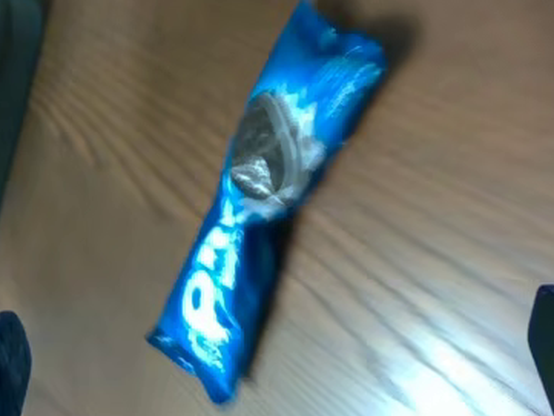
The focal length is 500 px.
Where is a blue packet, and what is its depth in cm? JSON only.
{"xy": [324, 68], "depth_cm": 20.3}
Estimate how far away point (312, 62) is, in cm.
20.9
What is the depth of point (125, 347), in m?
0.33
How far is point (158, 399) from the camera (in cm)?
30.3
